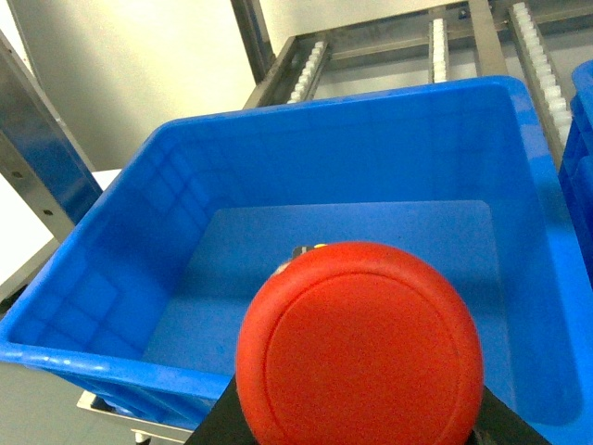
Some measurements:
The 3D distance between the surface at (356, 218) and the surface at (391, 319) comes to 43.9 cm.
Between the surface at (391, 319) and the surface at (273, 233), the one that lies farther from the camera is the surface at (273, 233).
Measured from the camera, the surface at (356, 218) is 49.4 cm away.
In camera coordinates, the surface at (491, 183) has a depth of 42.0 cm.
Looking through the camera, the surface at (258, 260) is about 49.8 cm away.
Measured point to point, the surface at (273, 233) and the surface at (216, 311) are 13.2 cm apart.
